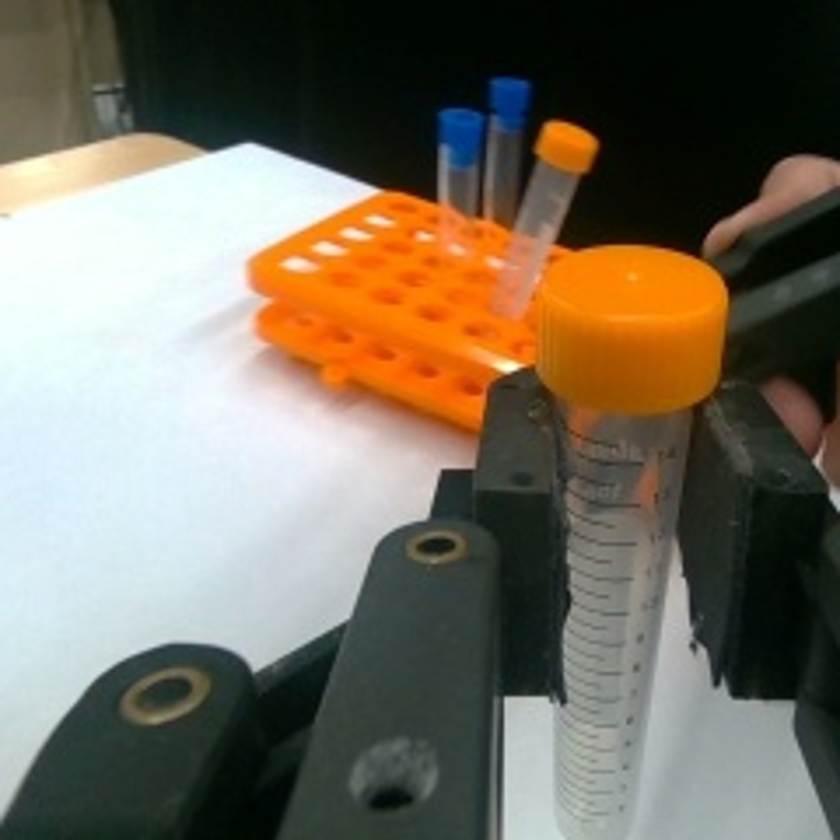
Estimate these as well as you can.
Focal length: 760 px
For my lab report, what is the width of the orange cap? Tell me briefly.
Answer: 2.2 cm, roughly.
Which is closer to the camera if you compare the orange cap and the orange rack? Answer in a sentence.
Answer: I'd say the orange cap.
